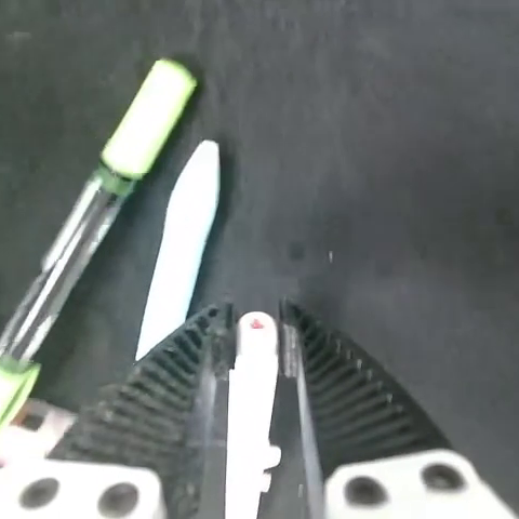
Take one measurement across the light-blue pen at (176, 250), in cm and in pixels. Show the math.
Physical size ≈ 1.2 cm
Opposite edges: (160, 246), (202, 258)
Size in pixels = √((202 - 160)² + (258 - 246)²) = 44 px
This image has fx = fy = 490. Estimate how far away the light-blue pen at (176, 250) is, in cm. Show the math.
Depth = focal length × physical size / size in pixels = 490 × 1.2 / 44 = 13.4 cm
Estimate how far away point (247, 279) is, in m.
0.145
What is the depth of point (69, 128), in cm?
12.5
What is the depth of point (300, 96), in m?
0.118
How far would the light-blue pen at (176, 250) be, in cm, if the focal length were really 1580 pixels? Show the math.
Depth = focal length × physical size / size in pixels = 1580 × 1.2 / 44 = 43.1 cm
